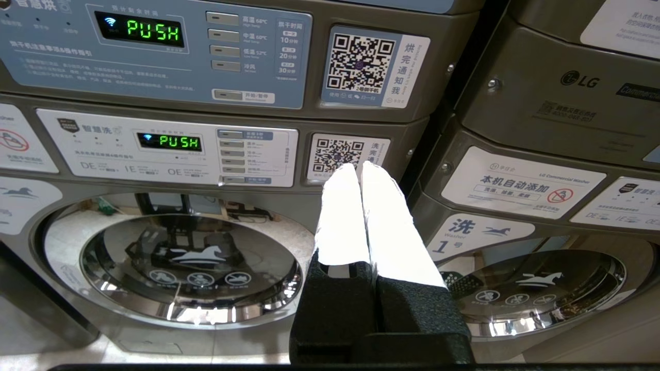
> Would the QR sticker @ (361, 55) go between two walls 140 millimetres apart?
yes
